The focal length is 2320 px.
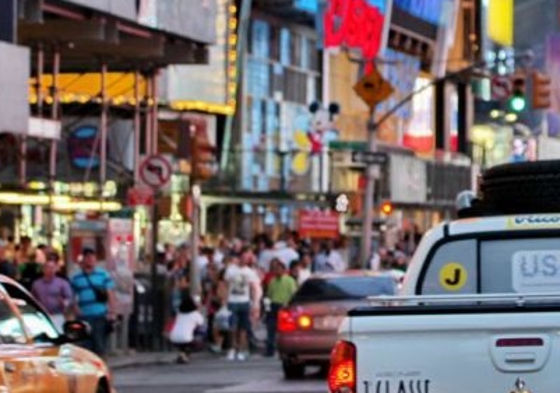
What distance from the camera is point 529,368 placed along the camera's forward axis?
10.4 m

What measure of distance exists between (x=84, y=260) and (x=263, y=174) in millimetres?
39027

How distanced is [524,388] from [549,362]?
0.53 ft

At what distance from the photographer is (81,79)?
53.7m

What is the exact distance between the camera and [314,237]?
55988 mm

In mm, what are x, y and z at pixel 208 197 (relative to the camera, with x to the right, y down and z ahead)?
(-1969, 39, 64287)

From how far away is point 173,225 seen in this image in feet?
202

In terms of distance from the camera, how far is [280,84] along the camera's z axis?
73.7m

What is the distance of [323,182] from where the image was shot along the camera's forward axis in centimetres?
7509

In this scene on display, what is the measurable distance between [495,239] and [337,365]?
1.91m

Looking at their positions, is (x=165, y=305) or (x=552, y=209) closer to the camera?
(x=552, y=209)

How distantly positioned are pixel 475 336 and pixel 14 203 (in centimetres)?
3541

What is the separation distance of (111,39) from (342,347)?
3289 cm

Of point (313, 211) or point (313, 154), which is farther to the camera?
point (313, 154)

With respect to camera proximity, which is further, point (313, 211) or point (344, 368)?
point (313, 211)

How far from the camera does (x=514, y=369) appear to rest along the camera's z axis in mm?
10405

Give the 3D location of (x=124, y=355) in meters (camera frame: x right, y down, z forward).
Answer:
(-2.55, 2.62, 38.19)

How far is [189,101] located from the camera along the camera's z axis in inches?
2354

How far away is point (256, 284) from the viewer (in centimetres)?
3876

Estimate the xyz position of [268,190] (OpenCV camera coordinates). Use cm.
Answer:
(-33, -16, 6834)

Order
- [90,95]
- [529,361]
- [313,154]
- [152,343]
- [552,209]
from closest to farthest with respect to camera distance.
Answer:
[529,361] → [552,209] → [152,343] → [90,95] → [313,154]

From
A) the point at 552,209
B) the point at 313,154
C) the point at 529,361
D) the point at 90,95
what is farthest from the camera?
the point at 313,154

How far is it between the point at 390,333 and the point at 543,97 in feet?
140
